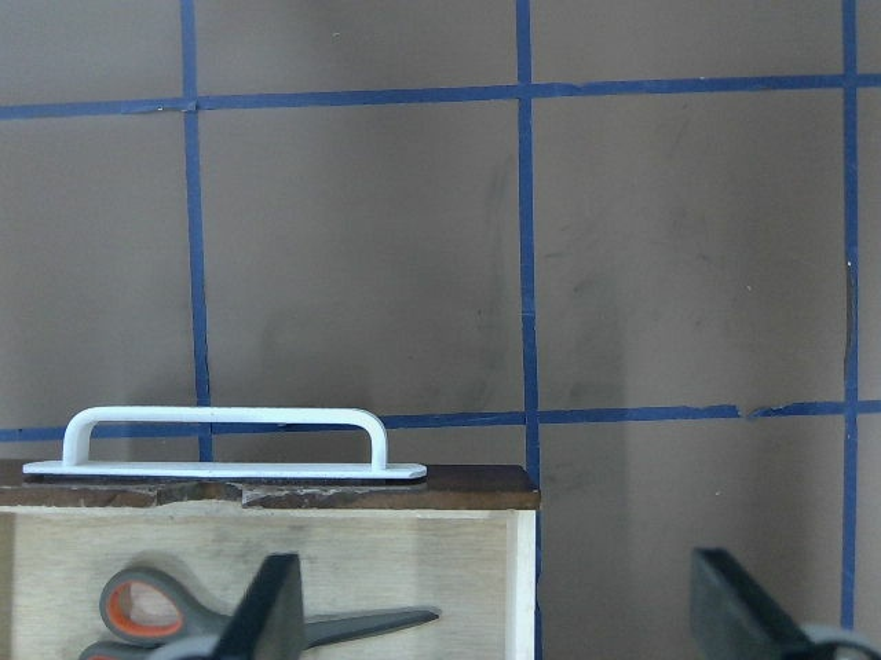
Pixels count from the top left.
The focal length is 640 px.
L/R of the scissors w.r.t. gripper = left
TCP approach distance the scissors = 19.2 cm
